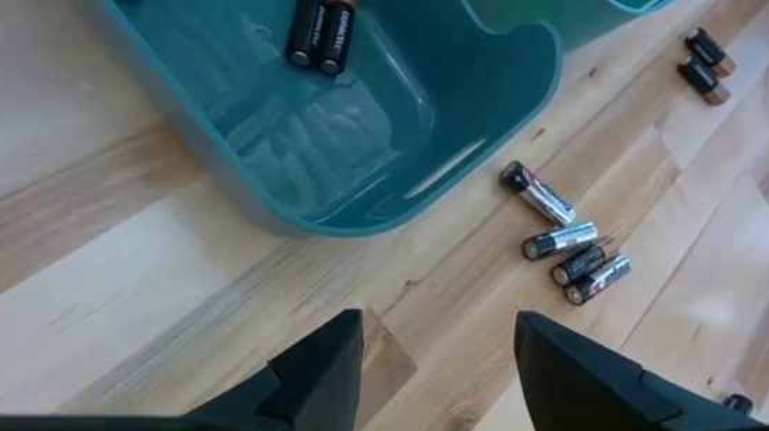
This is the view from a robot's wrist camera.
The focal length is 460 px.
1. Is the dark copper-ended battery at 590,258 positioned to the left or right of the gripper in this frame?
Going by the photo, right.
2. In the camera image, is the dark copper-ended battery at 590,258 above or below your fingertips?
In the camera image, the dark copper-ended battery at 590,258 is above the fingertips.
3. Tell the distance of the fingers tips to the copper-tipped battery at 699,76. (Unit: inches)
Distance is 14.6 in.
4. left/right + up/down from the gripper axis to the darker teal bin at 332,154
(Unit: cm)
To line the gripper up with the darker teal bin at 332,154 in its own frame, it should move 4.2 cm to the left and 2.8 cm up.
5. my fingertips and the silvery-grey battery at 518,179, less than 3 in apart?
No
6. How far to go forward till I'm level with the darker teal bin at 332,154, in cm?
Around 12.1 cm forward.
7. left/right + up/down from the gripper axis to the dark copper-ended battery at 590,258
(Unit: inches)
The gripper should go 4.0 in to the right and 1.4 in down.
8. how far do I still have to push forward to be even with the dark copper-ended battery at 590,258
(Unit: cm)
15.4 cm from the fingertips.
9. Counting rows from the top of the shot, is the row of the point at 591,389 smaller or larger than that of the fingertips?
The row number is larger for the point at 591,389.
